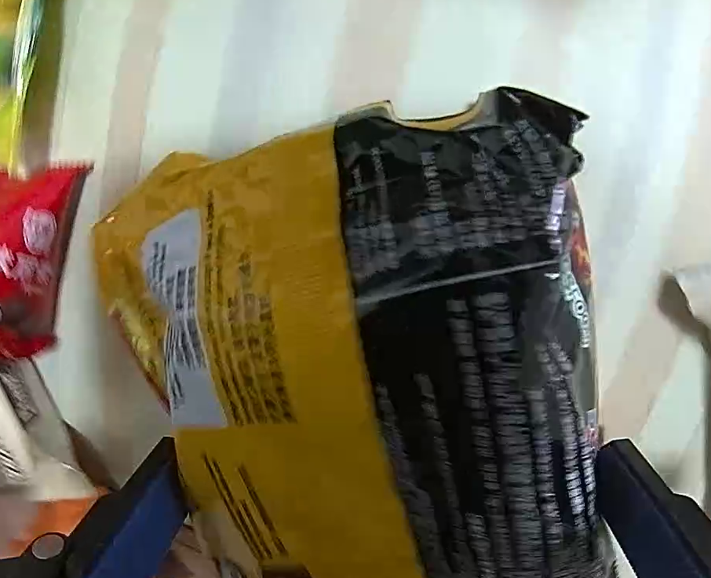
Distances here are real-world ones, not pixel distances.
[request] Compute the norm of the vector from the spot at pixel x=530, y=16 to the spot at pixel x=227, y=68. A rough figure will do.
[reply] About 7cm.
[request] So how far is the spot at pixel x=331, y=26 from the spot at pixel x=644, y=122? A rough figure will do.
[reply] About 8cm.
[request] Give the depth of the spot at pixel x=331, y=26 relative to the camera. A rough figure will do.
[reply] About 10cm.
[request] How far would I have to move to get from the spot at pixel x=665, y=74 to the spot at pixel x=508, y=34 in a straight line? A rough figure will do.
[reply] About 4cm.
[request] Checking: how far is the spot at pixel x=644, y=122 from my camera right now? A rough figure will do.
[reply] About 9cm.
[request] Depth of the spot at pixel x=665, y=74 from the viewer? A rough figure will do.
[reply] About 9cm.
